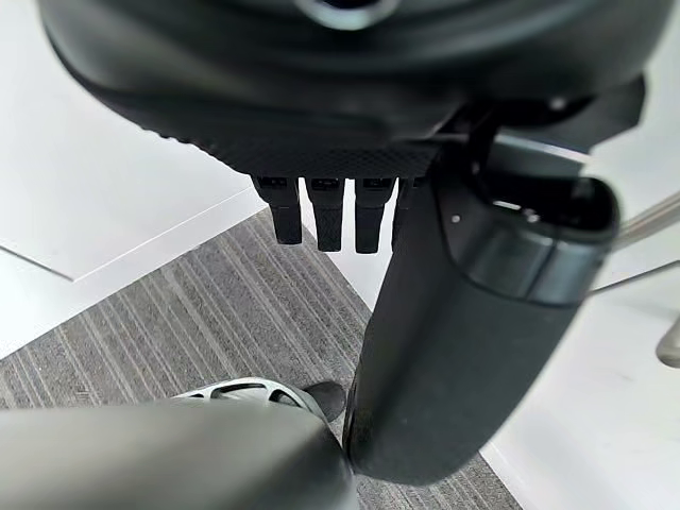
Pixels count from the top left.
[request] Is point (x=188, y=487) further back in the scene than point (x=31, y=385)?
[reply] No.
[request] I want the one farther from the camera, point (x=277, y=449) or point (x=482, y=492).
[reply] point (x=482, y=492)
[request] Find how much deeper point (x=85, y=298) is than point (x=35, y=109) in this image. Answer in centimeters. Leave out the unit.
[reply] 26
